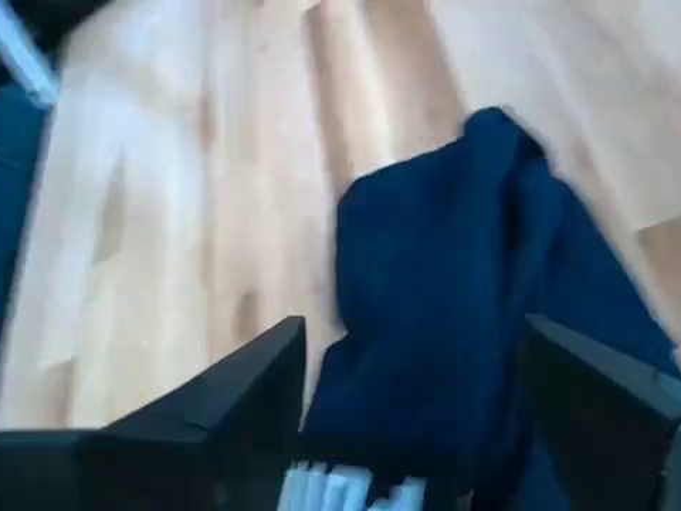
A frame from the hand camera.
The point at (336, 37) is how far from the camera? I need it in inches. ~12.3in
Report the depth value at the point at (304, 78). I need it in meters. ~0.316m
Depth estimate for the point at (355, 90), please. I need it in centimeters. ~28.6cm
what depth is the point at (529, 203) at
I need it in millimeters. ~180mm
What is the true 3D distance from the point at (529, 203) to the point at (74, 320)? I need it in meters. ~0.333m
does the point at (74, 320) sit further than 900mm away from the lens Nope
